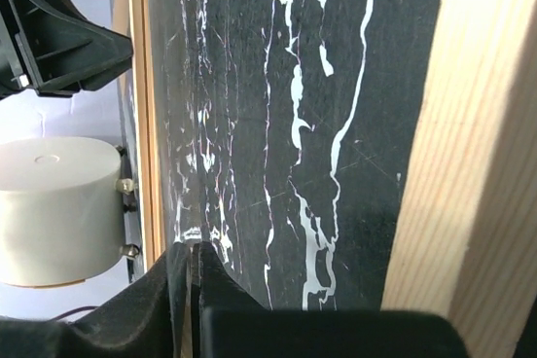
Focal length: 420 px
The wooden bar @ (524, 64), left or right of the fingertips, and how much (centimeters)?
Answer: right by 4.7
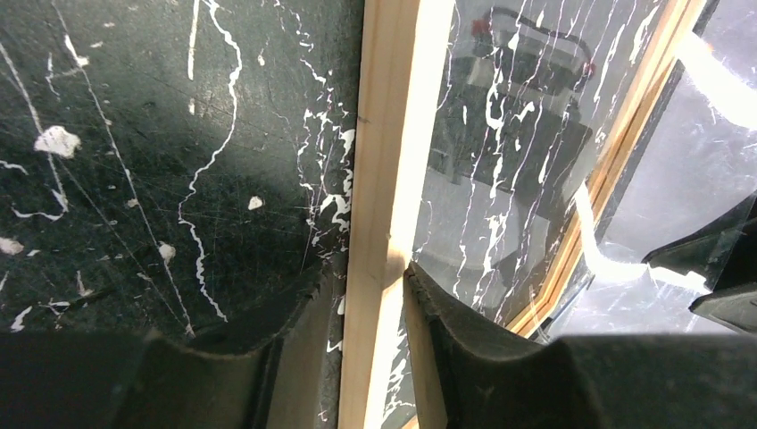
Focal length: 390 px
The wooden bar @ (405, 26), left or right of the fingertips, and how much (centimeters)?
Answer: right by 1.1
